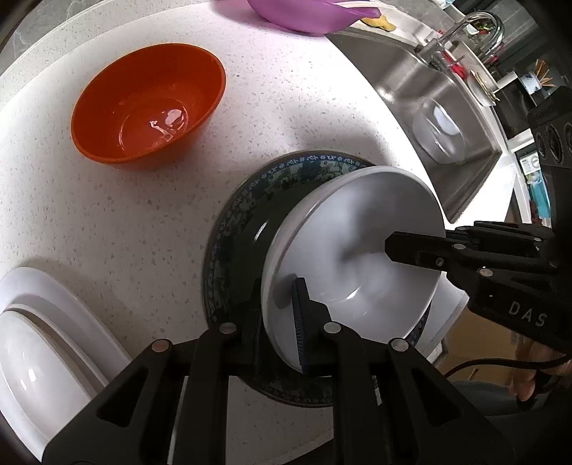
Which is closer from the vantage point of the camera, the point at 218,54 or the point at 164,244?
the point at 164,244

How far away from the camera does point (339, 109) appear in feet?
0.453

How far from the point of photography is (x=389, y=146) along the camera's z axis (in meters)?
0.142

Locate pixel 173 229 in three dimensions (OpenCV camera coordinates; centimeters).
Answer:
(-5.1, 0.0, 9.8)

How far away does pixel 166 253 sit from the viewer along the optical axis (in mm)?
95

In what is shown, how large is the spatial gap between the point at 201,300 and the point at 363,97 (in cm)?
18.6

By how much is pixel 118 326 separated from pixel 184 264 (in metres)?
0.051

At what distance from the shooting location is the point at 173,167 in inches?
4.06

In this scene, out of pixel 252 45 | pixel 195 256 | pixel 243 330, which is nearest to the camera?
pixel 243 330

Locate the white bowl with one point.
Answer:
[357, 246]

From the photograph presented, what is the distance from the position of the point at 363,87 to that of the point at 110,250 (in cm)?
22.1

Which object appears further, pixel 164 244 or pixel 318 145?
pixel 318 145

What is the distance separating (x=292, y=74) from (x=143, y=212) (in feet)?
0.460

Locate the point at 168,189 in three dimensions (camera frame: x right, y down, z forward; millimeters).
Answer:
(-56, -21, 101)

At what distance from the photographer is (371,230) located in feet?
0.409

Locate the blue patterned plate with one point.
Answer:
(250, 200)

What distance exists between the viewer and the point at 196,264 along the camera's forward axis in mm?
98

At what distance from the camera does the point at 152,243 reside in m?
0.094

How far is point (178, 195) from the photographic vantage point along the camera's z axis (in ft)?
0.332
